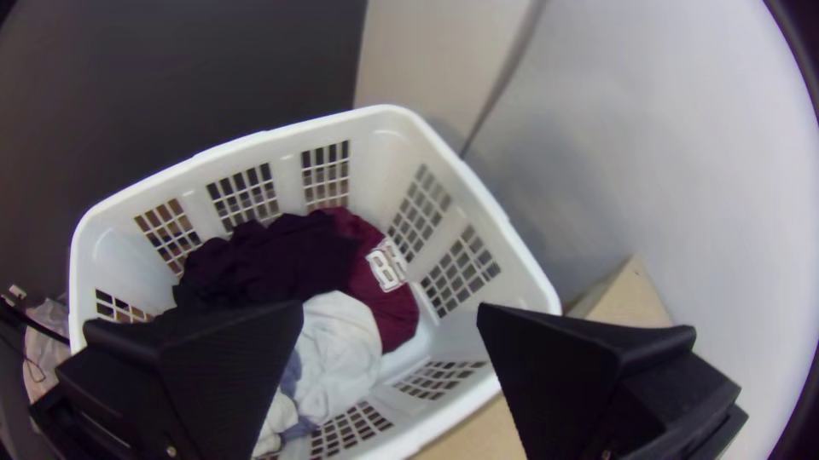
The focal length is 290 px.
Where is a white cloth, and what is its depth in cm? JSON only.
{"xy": [339, 339], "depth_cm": 44.7}
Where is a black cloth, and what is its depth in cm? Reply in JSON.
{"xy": [282, 262], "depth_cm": 43.2}
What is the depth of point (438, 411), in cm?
23.1
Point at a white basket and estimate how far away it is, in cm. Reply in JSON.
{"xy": [365, 160], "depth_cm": 48.2}
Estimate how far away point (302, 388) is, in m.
0.400
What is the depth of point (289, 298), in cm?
43.3
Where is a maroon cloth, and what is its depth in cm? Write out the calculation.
Location: (393, 306)
Edges: (336, 208), (404, 343)
Size in pixels = √((404 − 336)² + (343 − 208)²) = 151 px
True size ≈ 26.9 cm
Depth = focal length × true size / size in pixels = 290 × 26.9 / 151 = 51.7 cm
